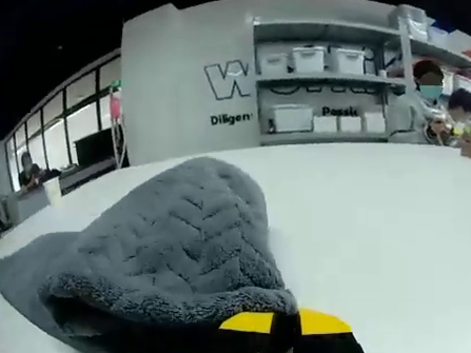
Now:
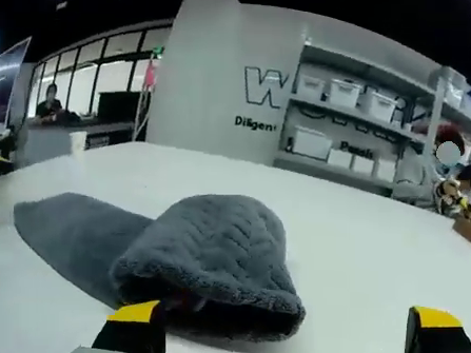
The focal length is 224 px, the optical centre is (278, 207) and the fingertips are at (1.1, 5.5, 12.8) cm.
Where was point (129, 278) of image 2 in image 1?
[54, 302]
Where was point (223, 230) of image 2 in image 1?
[169, 208]
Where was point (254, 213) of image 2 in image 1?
[210, 172]
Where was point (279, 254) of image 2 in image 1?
[253, 224]
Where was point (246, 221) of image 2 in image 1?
[197, 187]
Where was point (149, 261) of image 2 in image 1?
[60, 274]
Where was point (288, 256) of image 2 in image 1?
[269, 222]
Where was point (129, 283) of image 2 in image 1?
[57, 309]
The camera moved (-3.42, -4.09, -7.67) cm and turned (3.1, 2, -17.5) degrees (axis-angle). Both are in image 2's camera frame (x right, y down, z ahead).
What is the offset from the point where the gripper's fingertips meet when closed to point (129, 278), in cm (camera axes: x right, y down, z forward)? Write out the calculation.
Same point in image 1: (54, 302)
Lens distortion: too large to triangulate
Estimated depth ≈ 14.4 cm
Right of the camera ≈ -12.0 cm
Down from the camera ≈ 5.8 cm
From the fingertips = (right, down, depth) − fingertips = (-12.0, 5.8, 14.4) − (1.1, 5.5, 12.8) = (-13.1, 0.3, 1.6) cm
If I closed now, would that point be between the fingertips? no
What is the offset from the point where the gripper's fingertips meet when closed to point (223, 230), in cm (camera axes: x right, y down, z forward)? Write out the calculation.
Same point in image 1: (169, 208)
Lens distortion: too large to triangulate
Estimated depth ≈ 21.7 cm
Right of the camera = (x − centre x) × depth ÷ focal length = (223 − 278) × 21.7 ÷ 224 = -5.3 cm
Down from the camera = (y − centre y) × depth ÷ focal length = (230 − 207) × 21.7 ÷ 224 = 2.2 cm
From the fingertips = (right, down, depth) − fingertips = (-5.3, 2.2, 21.7) − (1.1, 5.5, 12.8) = (-6.4, -3.3, 8.9) cm
If I closed now, would that point be between the fingertips? no
